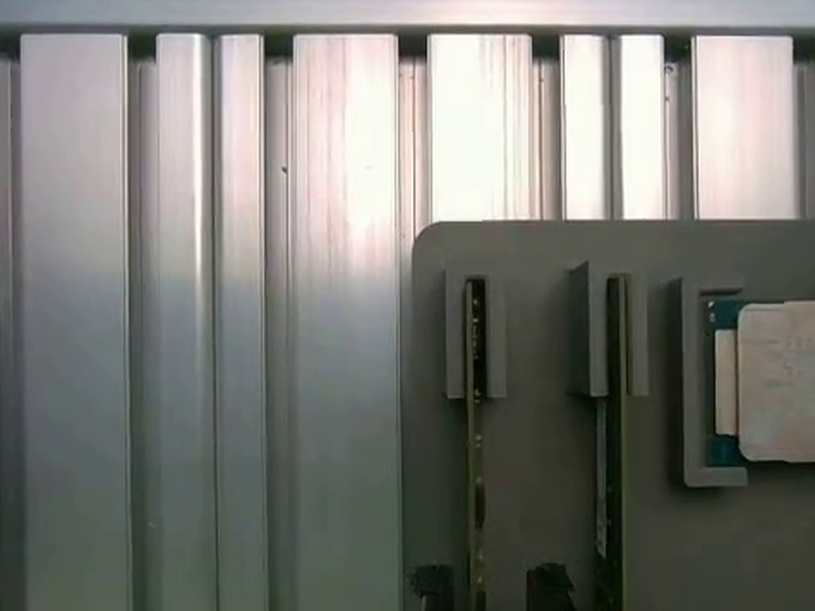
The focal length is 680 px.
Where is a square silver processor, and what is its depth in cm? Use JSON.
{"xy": [810, 368], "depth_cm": 18.1}
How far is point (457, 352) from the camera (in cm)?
17.4
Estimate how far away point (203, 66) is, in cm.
20.1
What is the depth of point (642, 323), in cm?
17.1
